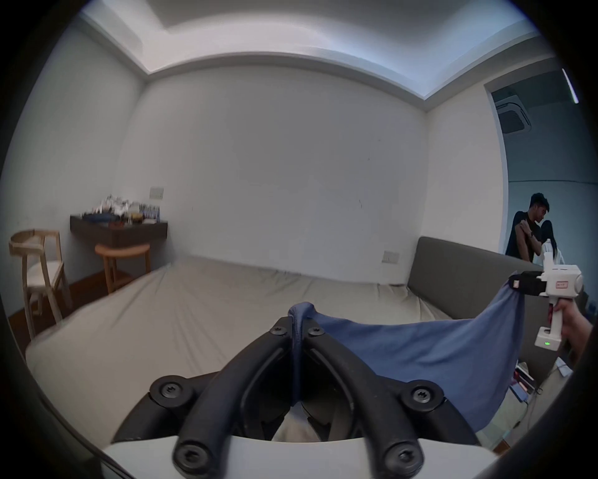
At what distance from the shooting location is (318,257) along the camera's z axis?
1.339m

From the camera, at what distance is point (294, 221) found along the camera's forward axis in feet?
4.267

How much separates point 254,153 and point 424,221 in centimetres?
160.5

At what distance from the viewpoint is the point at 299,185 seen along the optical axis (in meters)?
1.277

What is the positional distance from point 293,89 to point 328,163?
2.553ft

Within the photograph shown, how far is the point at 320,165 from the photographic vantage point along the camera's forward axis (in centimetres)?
127.3

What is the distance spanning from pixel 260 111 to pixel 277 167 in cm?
54.9

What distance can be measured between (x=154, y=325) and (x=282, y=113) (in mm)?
1643

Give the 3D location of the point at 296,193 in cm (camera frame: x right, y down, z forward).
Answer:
(-2.2, -34.9, 128.2)

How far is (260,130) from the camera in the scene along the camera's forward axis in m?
1.211

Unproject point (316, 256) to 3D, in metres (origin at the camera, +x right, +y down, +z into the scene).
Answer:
(0.133, 0.125, 1.337)

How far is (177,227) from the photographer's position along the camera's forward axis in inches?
48.72

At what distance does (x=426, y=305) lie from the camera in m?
1.128

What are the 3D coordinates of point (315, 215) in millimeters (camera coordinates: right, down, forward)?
(123, -182, 1308)

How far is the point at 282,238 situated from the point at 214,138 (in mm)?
1000

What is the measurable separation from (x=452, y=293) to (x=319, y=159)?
1413 millimetres

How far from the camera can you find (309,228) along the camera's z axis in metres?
1.313

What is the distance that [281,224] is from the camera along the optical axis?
4.255ft
